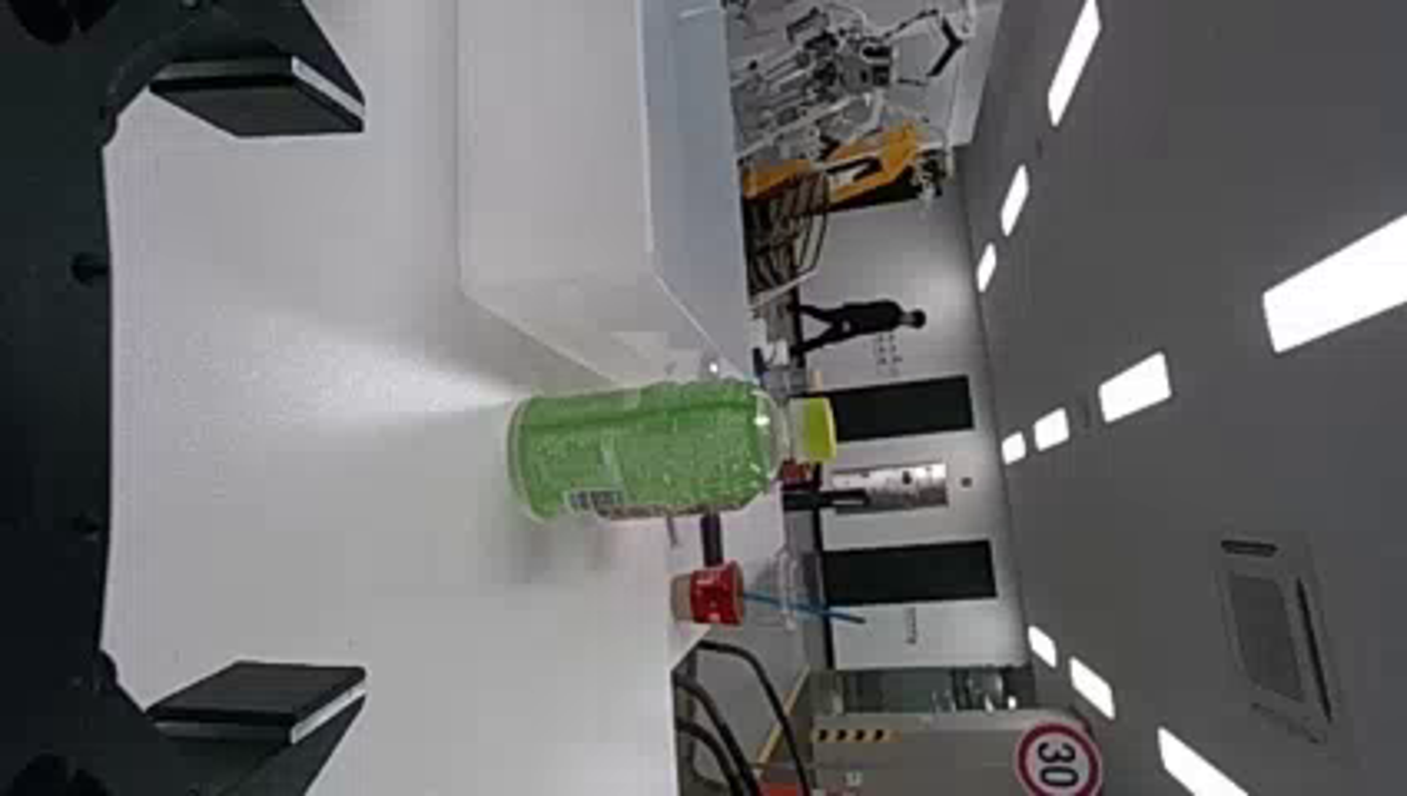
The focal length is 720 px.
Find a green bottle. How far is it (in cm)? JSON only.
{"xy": [638, 446], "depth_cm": 36.4}
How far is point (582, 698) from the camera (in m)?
0.428
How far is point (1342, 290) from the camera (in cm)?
239.1
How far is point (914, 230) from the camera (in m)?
7.259
